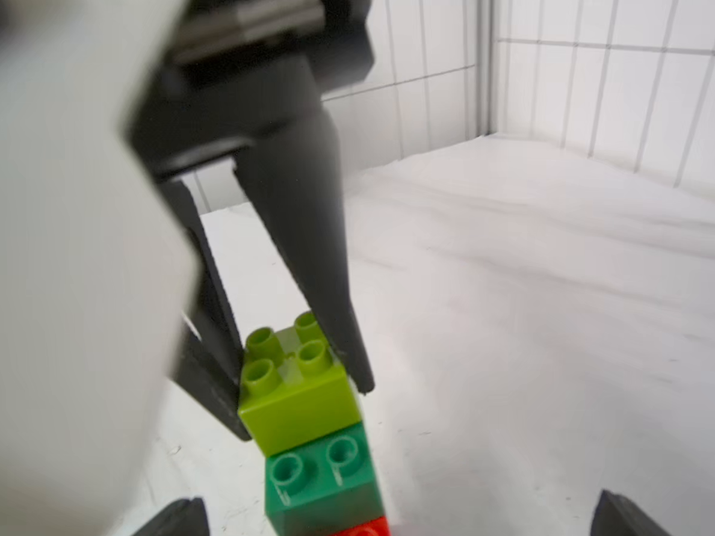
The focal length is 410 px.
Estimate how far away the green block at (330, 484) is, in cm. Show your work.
Physical size: about 3.3 cm
Edges: (265, 507), (373, 469)
Size in the image = sqrt((373 - 265)^2 + (507 - 469)^2) = 114 px
Distance from the camera = focal length * physical size / size in the image = 410 * 3.3 / 114 = 11.9 cm
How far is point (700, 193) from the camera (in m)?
0.450
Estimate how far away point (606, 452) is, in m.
0.235
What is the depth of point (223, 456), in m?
0.267
